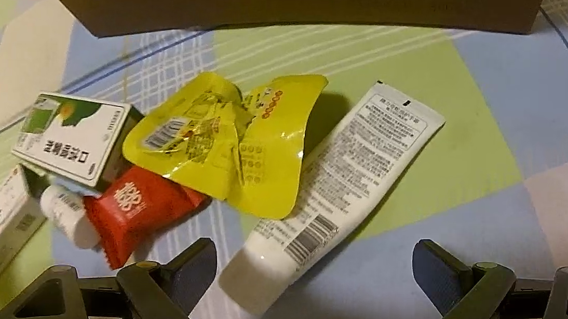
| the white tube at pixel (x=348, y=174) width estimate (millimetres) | 35 |
